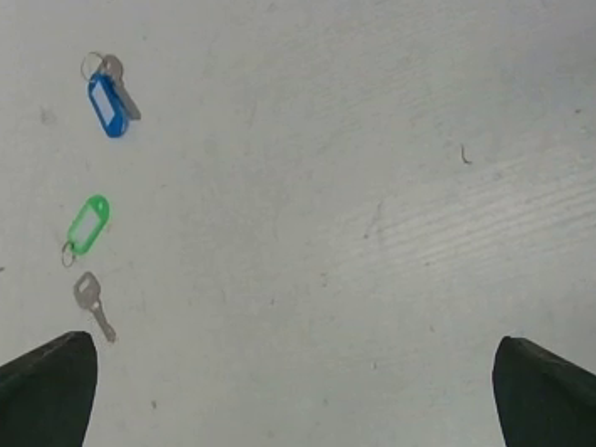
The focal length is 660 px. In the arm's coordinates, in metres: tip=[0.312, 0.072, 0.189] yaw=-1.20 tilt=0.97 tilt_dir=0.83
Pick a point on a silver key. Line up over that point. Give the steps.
Silver key: pixel (88, 289)
Where the gripper would land: (515, 292)
Error right in the picture ≈ -0.296 m
Error up in the picture ≈ -0.013 m
Picture right, in the arm's axes = (cos(yaw), sin(yaw)) = (cos(-1.20), sin(-1.20)) = (0.362, -0.932)
Picture up, in the arm's axes = (-sin(yaw), cos(yaw)) = (0.932, 0.362)
Move = error right · picture right + error up · picture up = -0.296 · (0.362, -0.932) + (-0.013) · (0.932, 0.362) = (-0.119, 0.271) m
Goal = tip + move = (0.312, 0.072) + (-0.119, 0.271) = (0.193, 0.343) m
Length of the move = √((-0.119)² + 0.271²) = 0.296 m
Lined up already (within 0.02 m)? 0.296 ≥ 0.02, so no
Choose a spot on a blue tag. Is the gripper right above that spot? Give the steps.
Blue tag: pixel (111, 110)
Where the gripper would land: (515, 292)
Error right in the picture ≈ -0.264 m
Error up in the picture ≈ 0.109 m
Picture right, in the arm's axes = (cos(yaw), sin(yaw)) = (cos(-1.20), sin(-1.20)) = (0.362, -0.932)
Picture up, in the arm's axes = (-sin(yaw), cos(yaw)) = (0.932, 0.362)
Move = error right · picture right + error up · picture up = -0.264 · (0.362, -0.932) + 0.109 · (0.932, 0.362) = (0.006, 0.286) m
Goal = tip + move = (0.312, 0.072) + (0.006, 0.286) = (0.318, 0.358) m
Length of the move = √(0.006² + 0.286²) = 0.286 m
Lined up (within 0.02 m)? 0.286 ≥ 0.02, so no
